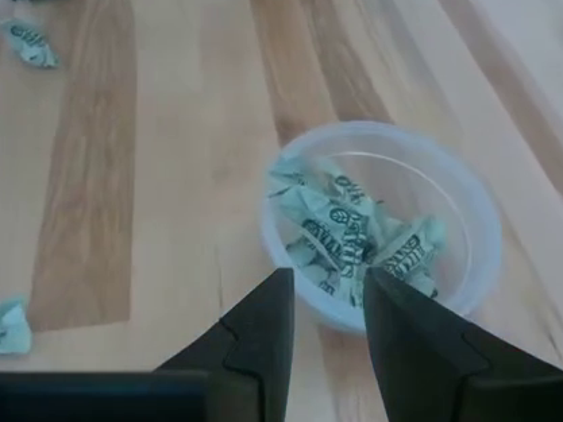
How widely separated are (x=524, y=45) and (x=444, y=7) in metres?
0.08

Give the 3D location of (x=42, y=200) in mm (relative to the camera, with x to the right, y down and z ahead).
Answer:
(-130, -6, 239)

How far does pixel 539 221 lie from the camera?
0.27m

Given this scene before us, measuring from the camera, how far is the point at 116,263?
223 millimetres

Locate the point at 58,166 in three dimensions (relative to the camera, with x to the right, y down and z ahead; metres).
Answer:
(-0.128, -0.026, 0.253)

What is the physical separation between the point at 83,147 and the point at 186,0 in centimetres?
16.9

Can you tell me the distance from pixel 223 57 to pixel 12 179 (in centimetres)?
16.3

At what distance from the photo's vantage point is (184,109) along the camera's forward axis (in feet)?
0.94

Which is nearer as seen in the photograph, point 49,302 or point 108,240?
point 49,302

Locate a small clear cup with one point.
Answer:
(380,220)

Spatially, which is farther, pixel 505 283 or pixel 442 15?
pixel 442 15

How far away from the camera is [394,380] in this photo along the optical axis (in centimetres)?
8.3

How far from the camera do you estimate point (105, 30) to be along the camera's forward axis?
326 millimetres

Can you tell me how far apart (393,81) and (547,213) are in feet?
0.46

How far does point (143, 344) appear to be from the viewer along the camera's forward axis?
0.20 metres

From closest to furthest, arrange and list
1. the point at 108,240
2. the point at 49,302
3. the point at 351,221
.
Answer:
the point at 351,221
the point at 49,302
the point at 108,240

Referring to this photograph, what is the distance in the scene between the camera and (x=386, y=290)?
0.298 feet

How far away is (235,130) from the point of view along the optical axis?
28.2cm
